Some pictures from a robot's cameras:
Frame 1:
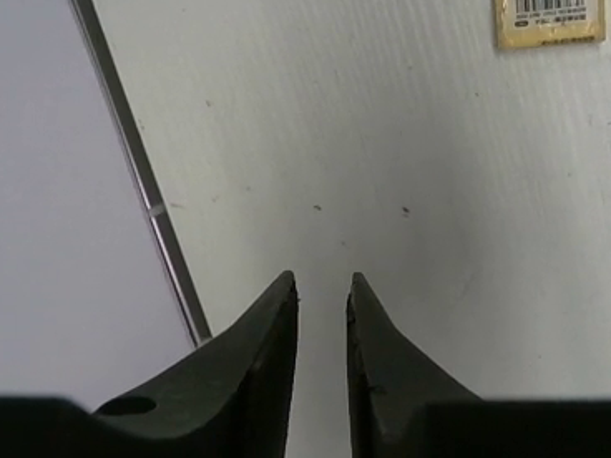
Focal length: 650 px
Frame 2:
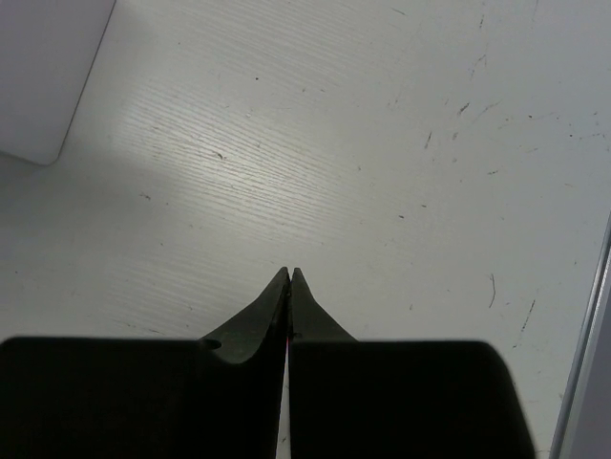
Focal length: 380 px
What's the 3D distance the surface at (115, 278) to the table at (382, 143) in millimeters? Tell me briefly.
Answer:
About 230 mm.
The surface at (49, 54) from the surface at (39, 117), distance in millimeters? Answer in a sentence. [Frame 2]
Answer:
I get 39 mm.
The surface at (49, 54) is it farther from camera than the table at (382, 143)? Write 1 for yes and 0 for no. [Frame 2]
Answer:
0
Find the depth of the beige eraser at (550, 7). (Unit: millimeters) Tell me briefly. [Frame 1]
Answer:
192 mm, roughly.
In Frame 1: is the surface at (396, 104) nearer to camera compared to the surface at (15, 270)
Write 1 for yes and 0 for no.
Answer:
1
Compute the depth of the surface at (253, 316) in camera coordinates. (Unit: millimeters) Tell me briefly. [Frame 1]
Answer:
About 117 mm from the camera.
